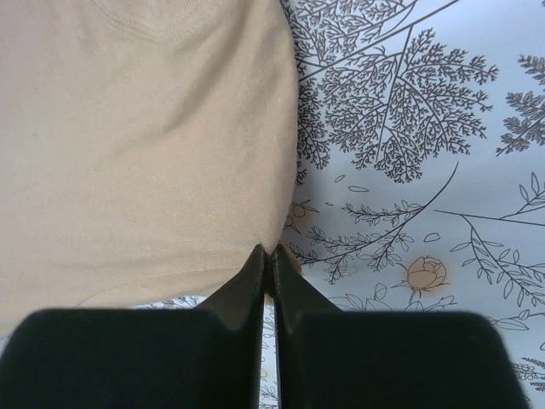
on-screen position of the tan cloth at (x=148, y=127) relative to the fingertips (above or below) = above
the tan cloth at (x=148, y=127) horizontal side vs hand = left
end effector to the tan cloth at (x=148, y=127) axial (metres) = 0.07
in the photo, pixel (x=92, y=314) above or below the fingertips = below
